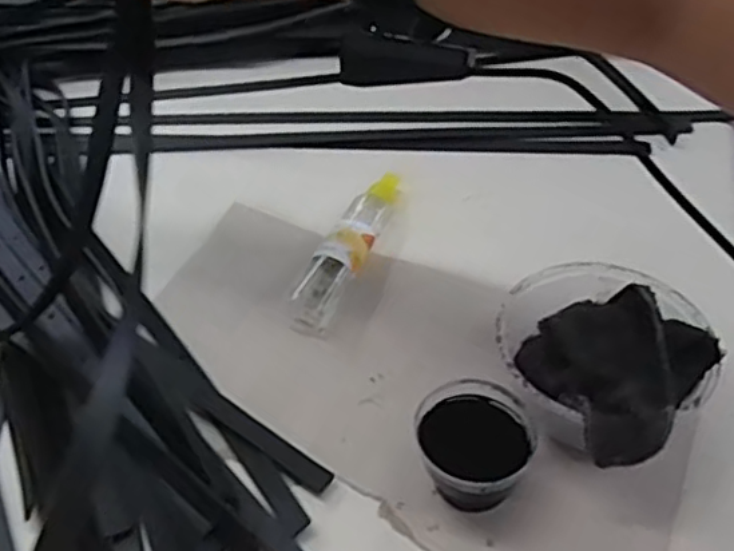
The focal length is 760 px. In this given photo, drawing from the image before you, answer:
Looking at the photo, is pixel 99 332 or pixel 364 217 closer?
pixel 99 332

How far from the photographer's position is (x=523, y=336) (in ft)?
1.588

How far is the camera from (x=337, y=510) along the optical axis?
43.9 centimetres

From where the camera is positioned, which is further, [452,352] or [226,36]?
[226,36]

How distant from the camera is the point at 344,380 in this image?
50.8 cm

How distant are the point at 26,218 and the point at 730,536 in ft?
1.732

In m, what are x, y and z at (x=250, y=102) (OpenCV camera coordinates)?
(-0.119, -0.178, 0.759)

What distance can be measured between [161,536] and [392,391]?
165 mm

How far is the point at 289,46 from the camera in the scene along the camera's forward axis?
0.809m

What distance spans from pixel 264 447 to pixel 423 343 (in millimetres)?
128

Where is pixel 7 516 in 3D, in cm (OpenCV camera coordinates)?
(-20.9, 14.0, 43.3)

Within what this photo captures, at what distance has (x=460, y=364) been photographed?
495 millimetres

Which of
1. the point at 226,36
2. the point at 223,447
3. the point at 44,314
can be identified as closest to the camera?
the point at 223,447

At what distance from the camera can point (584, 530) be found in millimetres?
428

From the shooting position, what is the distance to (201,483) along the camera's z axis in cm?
42.4

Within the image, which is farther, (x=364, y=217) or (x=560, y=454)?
(x=364, y=217)

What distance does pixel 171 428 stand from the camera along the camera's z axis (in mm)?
446

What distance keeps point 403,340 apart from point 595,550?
0.559 ft

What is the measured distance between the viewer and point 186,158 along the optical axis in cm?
69.7

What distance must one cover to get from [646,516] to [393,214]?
289 millimetres

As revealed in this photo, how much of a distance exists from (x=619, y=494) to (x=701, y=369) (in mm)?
82

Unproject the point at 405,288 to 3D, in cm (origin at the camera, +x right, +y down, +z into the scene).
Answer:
(2.7, 0.9, 55.1)

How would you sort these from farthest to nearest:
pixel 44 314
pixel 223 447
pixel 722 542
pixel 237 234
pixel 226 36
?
pixel 226 36
pixel 237 234
pixel 44 314
pixel 223 447
pixel 722 542
